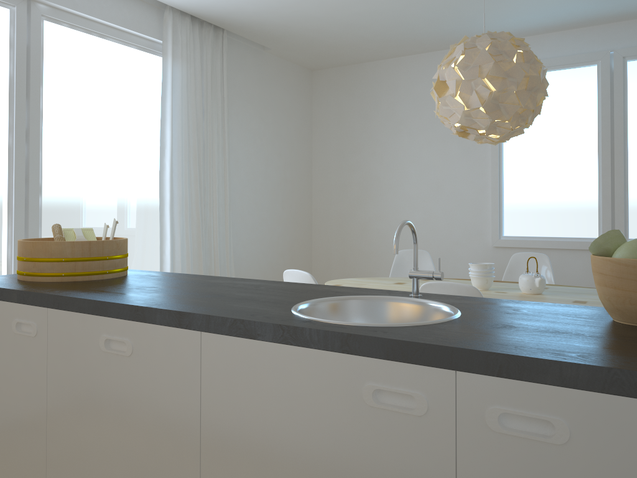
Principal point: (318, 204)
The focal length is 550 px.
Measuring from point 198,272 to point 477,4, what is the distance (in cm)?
287

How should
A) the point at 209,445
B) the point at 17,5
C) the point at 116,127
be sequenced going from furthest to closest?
the point at 116,127 > the point at 17,5 > the point at 209,445

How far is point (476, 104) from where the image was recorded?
2.94 m

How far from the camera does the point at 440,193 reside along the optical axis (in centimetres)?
510

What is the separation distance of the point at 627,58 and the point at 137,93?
3.76 meters

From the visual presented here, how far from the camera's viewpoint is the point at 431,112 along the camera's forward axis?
5163 mm

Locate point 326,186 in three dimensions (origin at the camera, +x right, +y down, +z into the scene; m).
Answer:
(0.09, -0.19, 5.75)

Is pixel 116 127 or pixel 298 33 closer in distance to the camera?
pixel 116 127

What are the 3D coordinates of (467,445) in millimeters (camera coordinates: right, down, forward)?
(255, 414, 944)

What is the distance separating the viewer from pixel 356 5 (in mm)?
4014

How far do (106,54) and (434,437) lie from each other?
357 cm

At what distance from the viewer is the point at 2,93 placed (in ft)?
10.5

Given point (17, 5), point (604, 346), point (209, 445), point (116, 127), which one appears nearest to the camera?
point (604, 346)

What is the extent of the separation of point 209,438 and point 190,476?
12 centimetres

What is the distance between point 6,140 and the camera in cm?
320

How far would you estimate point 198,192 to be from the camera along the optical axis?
423 centimetres

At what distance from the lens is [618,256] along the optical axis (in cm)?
115

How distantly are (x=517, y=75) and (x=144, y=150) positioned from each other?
2.62 metres

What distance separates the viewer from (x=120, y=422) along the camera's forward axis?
1.41 metres

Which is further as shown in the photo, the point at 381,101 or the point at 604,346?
the point at 381,101

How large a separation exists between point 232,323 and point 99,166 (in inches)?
113

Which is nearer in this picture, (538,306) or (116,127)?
(538,306)

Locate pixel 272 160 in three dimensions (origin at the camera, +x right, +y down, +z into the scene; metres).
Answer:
(-0.44, -0.42, 5.24)
